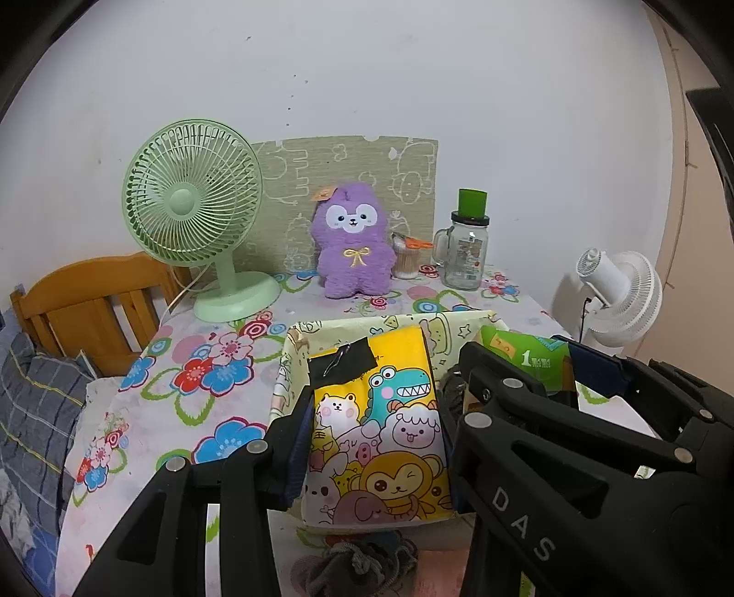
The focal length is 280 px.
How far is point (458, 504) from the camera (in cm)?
6.1
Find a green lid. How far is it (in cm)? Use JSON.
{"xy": [472, 204], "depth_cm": 43.9}
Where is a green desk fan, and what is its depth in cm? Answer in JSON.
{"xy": [197, 216], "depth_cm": 30.1}
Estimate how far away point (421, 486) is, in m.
0.07
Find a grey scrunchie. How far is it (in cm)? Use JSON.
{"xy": [362, 562], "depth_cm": 12.5}
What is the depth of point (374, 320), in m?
0.25
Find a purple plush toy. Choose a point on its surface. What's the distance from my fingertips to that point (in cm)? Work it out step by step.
Where the fingertips would meet: at (369, 394), depth ≈ 13.1 cm
Purple plush toy: at (351, 239), depth ≈ 46.3 cm
Ahead = object depth - fingertip depth = 46.3 - 13.1 = 33.2 cm
Right of the fingertips ≈ -3.2 cm
Down from the fingertips ≈ -17.3 cm
Total distance = √(ahead² + right² + down²) = √(33.2² + (-3.2)² + (-17.3)²) = 37.6 cm
